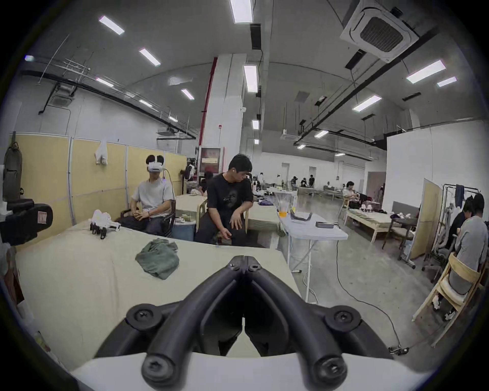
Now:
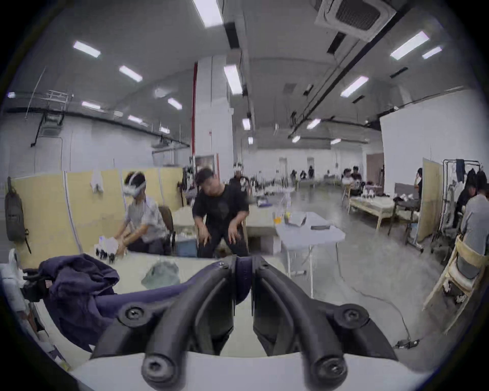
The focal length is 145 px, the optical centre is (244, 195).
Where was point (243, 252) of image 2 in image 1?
[243, 242]
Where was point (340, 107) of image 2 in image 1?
[350, 122]
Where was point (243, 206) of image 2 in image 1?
[249, 197]
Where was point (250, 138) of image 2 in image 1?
[256, 139]
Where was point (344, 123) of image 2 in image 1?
[351, 137]
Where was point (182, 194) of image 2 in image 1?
[183, 183]
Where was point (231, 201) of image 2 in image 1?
[239, 192]
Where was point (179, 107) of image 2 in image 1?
[192, 98]
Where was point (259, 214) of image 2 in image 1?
[261, 209]
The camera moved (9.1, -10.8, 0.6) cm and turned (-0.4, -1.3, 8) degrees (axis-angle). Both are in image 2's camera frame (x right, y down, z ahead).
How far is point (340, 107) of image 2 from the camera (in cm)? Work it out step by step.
Match in image 1: (350, 122)
Lens distortion: too large to triangulate
Estimated depth ≈ 628.0 cm
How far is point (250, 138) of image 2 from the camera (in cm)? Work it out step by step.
Match in image 1: (256, 139)
Lens distortion: small
Corrected for the turn = (256, 139) rotated by (0.4, 1.3, -8) degrees = (251, 136)
Shift in y = 136 - 138 = -2 px, too small to triangulate
Estimated depth ≈ 855.0 cm
